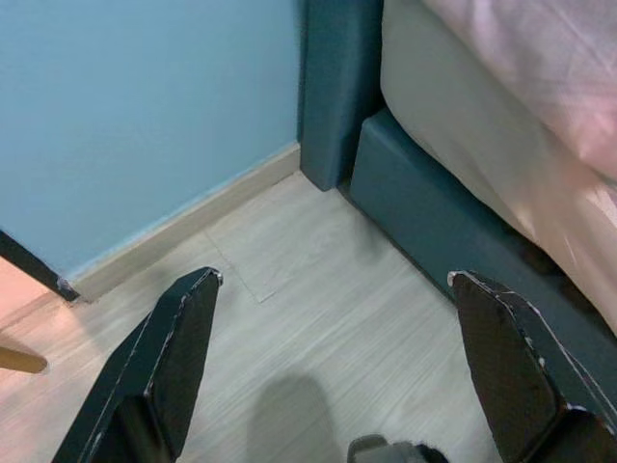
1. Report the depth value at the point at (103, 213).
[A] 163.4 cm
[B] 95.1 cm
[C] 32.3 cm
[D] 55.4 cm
D
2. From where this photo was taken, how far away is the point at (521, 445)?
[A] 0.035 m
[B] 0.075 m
B
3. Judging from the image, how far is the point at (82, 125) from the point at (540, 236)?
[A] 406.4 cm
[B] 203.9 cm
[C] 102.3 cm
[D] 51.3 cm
D
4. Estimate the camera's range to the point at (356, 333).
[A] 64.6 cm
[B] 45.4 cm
A
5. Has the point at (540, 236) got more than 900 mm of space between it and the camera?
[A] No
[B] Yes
A
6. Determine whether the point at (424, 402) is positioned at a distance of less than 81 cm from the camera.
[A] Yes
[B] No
A
